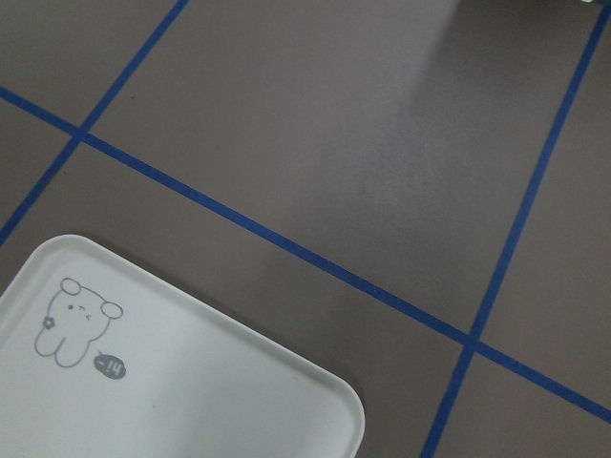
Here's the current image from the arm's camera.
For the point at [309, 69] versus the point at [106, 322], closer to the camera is the point at [106, 322].
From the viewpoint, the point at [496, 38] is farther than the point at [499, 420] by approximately 4.2 inches.
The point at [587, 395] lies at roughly 14.7 inches from the camera.
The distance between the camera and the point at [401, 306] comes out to 15.3 inches.
